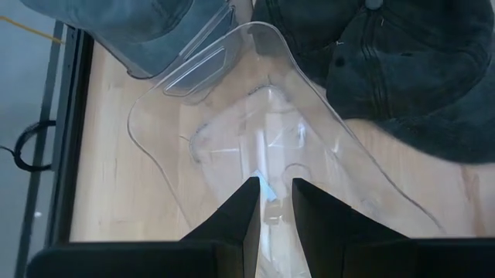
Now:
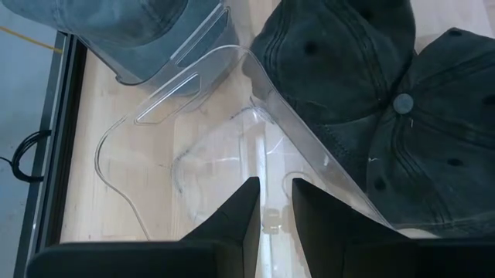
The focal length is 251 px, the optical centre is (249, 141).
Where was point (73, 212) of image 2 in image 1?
[83, 198]
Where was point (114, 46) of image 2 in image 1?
[124, 41]
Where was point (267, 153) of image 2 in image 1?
[268, 145]
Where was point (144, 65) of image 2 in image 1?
[152, 59]
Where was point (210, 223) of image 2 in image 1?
on the gripper
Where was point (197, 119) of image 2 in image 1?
[202, 111]
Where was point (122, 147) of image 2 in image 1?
[130, 138]
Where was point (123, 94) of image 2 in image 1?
[130, 86]
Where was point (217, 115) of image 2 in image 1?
[221, 108]
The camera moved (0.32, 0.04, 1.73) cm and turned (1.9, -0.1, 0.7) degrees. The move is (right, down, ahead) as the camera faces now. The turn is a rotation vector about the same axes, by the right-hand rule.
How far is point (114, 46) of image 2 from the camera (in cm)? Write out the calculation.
Match in image 1: (124, 41)
Lens distortion: small
Without the rotation = (124, 41) rotated by (-1.9, 0.1, -0.7) degrees = (125, 52)
Disparity in x = 125 − 114 = 11 px
Pixels from centre = 125 − 249 = -124 px
Depth = (focal length × move right − pixels from centre × move ahead) ÷ disparity = (251 × 0.32 − (-124) × 1.73) ÷ 11 = (80.32 − (-214.52)) ÷ 11 = 294.84 ÷ 11 = 26.8 cm
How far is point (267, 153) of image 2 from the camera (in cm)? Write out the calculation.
Match in image 1: (268, 145)
Lens distortion: small
Without the rotation = (268, 145) rotated by (-1.9, 0.1, -0.7) degrees = (269, 153)
Disparity in x = 269 − 267 = 2 px, too small to triangulate
Depth ≈ 29.5 cm
